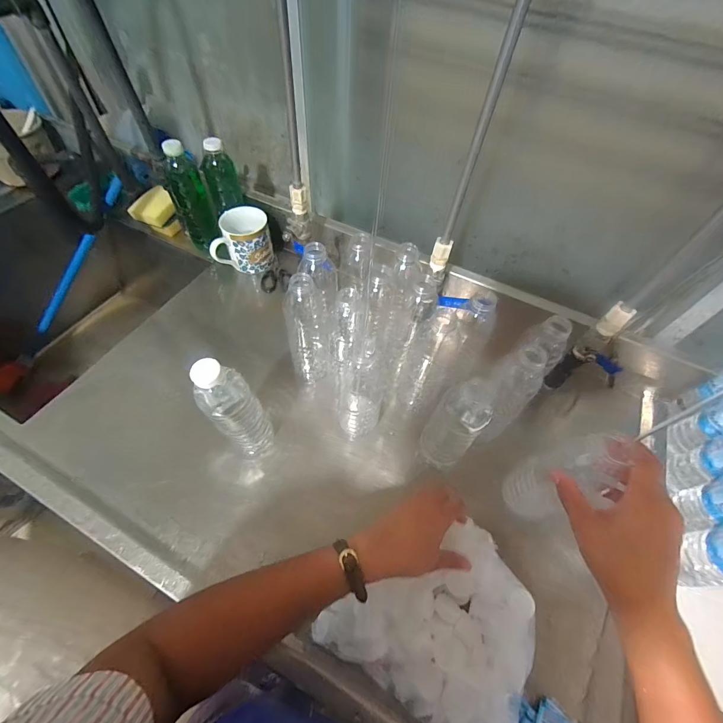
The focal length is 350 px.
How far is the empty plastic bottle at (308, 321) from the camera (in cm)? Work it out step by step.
Opposite edges: (298, 272), (314, 383)
Physical span ≈ 17.0 cm
Apparent span = sqrt((314 - 298)^2 + (383 - 272)^2) = 112 px
Distance = focal length * physical span / apparent span = 350 * 17.0 / 112 = 53.1 cm
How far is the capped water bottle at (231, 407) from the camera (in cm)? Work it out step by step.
Opposite edges: (193, 363), (270, 448)
Physical span ≈ 14.9 cm
Apparent span = sqrt((270 - 193)^2 + (448 - 363)^2) = 115 px
Distance = focal length * physical span / apparent span = 350 * 14.9 / 115 = 45.3 cm
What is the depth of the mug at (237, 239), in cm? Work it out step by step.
Opposite edges: (243, 205), (243, 273)
Physical span ≈ 13.8 cm
Apparent span = 273 - 205 = 68 px
Distance = focal length * physical span / apparent span = 350 * 13.8 / 68 = 71.0 cm
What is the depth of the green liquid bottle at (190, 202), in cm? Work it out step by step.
Opposite edges: (165, 139), (208, 252)
Physical span ≈ 23.5 cm
Apparent span = sqrt((208 - 165)^2 + (252 - 139)^2) = 121 px
Distance = focal length * physical span / apparent span = 350 * 23.5 / 121 = 68.0 cm
